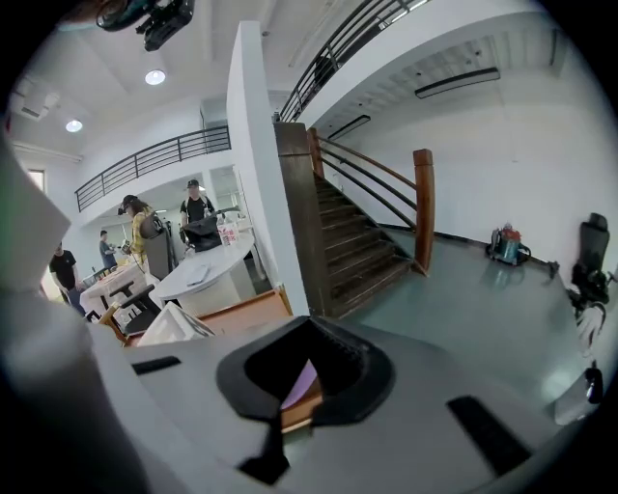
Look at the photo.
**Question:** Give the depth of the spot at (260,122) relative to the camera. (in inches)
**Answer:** 17.3 in

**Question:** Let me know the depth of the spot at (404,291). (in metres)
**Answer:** 1.202 m

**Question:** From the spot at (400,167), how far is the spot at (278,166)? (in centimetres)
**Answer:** 269.9 cm

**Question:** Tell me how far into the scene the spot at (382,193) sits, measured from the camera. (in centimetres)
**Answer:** 274.7 cm

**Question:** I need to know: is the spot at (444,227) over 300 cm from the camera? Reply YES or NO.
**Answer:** NO

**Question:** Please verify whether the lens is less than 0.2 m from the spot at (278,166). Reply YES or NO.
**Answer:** NO

